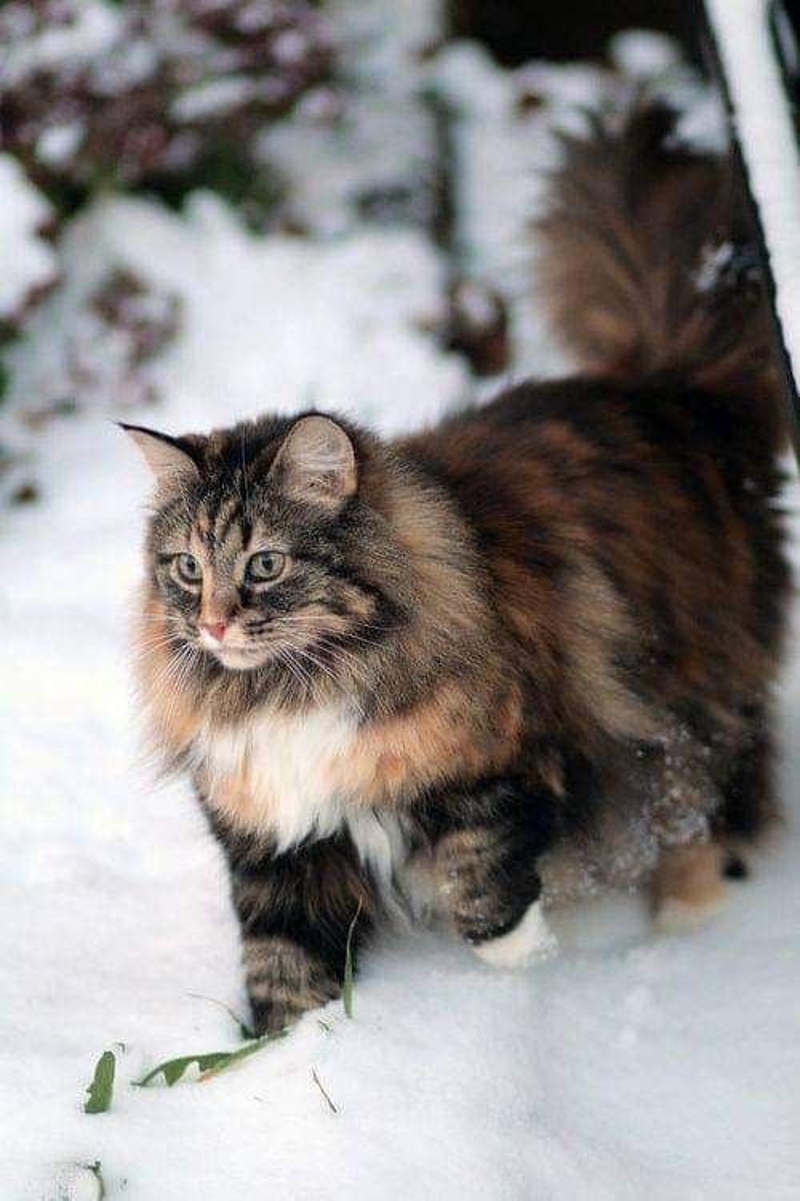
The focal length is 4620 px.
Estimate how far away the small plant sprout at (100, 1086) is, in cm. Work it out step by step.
Opposite edges: (108, 1050), (95, 1115)
Actual size ≈ 2.8 cm
Size in pixels = √((108 − 95)² + (1115 − 1050)²) = 66 px
Distance = focal length × actual size / size in pixels = 4620 × 2.8 / 66 = 196.0 cm
